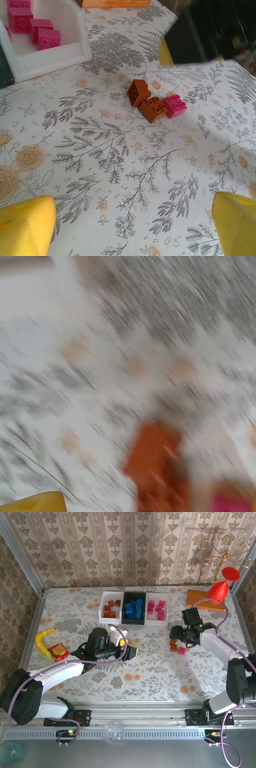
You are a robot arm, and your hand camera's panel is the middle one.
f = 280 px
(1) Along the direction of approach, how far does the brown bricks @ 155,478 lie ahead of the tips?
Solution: Around 1.9 in forward.
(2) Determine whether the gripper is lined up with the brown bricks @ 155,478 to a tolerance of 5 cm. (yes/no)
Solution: Yes.
